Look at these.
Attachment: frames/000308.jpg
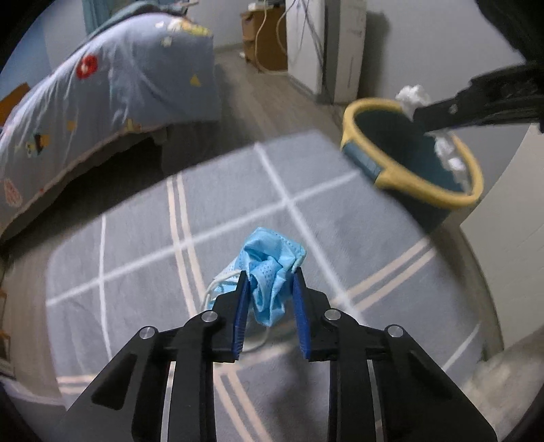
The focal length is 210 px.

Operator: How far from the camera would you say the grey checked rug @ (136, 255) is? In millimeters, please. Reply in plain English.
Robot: The grey checked rug @ (136, 255) sits about 204 millimetres away.
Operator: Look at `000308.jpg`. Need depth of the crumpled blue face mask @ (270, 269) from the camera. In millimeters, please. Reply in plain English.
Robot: The depth is 112 millimetres.
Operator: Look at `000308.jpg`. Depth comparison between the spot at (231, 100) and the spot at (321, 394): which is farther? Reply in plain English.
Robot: It's the spot at (231, 100).
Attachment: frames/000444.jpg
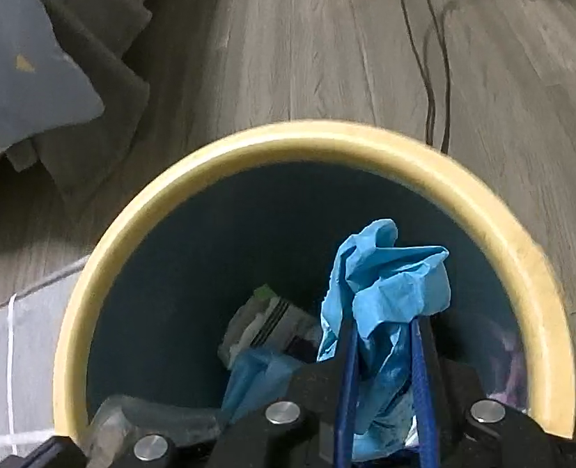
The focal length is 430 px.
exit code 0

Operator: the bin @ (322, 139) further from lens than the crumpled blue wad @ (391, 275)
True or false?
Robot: True
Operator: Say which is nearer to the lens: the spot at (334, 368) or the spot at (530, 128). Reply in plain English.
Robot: The spot at (334, 368) sits closer.
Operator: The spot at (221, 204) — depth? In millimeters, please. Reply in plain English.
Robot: Around 254 millimetres.
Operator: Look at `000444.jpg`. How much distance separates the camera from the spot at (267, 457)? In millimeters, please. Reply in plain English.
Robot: It's about 69 millimetres away.
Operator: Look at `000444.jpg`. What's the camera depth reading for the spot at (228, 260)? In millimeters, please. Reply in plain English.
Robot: 294 millimetres or so.
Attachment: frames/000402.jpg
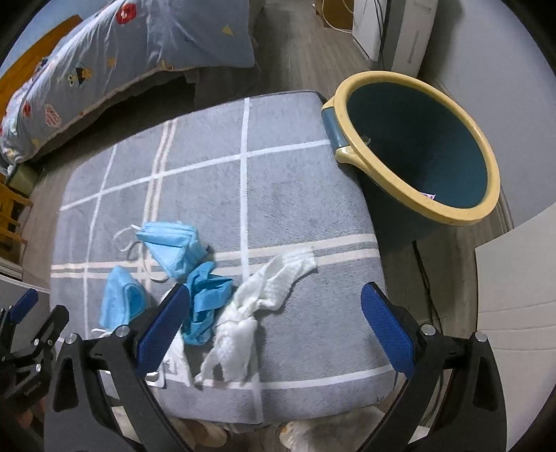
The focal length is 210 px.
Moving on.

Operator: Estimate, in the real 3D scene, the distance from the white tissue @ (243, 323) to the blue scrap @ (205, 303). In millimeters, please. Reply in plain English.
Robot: About 34 millimetres apart.
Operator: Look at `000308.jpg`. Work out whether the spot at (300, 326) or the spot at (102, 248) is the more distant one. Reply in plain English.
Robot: The spot at (102, 248) is further.
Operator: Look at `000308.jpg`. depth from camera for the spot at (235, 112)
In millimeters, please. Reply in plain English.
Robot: Somewhere near 820 millimetres.
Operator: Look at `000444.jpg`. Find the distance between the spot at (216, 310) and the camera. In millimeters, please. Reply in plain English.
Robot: It's 319 millimetres away.
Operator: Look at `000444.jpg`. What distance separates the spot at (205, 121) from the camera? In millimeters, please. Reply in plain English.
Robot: The spot at (205, 121) sits about 664 millimetres away.
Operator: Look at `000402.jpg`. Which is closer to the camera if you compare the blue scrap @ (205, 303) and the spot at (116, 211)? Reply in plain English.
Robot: I'd say the blue scrap @ (205, 303).
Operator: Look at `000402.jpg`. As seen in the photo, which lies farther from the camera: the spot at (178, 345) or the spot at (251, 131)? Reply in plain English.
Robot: Probably the spot at (251, 131).
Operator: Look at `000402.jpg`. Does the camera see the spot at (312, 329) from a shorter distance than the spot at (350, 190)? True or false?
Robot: True
